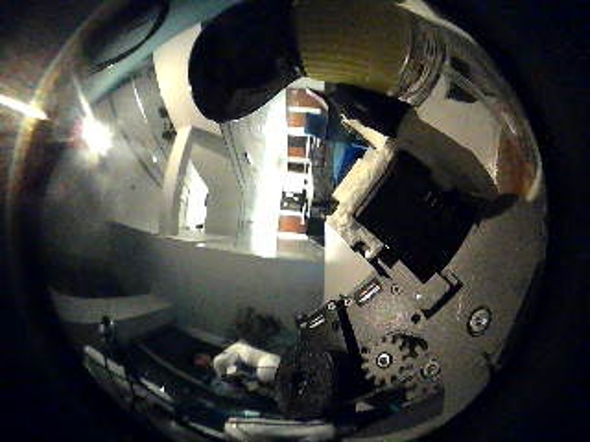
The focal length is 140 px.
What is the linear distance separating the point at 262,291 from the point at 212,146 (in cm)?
372.1

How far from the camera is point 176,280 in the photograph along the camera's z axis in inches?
82.24

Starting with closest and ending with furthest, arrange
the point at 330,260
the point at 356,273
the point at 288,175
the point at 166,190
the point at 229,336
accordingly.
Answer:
1. the point at 356,273
2. the point at 330,260
3. the point at 229,336
4. the point at 166,190
5. the point at 288,175

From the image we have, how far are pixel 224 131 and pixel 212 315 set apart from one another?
412.6 centimetres

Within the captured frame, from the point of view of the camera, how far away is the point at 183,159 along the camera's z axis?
106.13 inches

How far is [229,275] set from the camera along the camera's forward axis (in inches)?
85.14

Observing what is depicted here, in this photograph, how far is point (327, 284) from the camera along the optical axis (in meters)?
1.083

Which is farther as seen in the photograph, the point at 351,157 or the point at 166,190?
the point at 166,190

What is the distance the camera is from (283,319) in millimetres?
2021

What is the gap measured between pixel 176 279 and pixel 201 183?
3.208 m

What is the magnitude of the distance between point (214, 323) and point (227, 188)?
3813 millimetres

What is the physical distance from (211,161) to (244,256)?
10.041 ft

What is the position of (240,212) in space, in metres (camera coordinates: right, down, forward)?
(-1.761, -0.167, 4.564)

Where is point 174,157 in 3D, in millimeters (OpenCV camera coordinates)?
(-2931, -1497, 2594)

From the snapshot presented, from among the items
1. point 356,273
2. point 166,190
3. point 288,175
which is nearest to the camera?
point 356,273

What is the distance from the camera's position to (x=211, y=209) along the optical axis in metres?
4.691

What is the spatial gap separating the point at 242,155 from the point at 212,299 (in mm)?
4032

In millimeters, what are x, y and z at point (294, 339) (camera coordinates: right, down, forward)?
(29, 2143, 1927)

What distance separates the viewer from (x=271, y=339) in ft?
6.318

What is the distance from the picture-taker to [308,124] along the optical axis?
270.1 centimetres

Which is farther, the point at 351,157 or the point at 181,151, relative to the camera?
the point at 181,151

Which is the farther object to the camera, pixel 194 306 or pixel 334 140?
pixel 194 306

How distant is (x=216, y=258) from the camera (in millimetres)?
2217
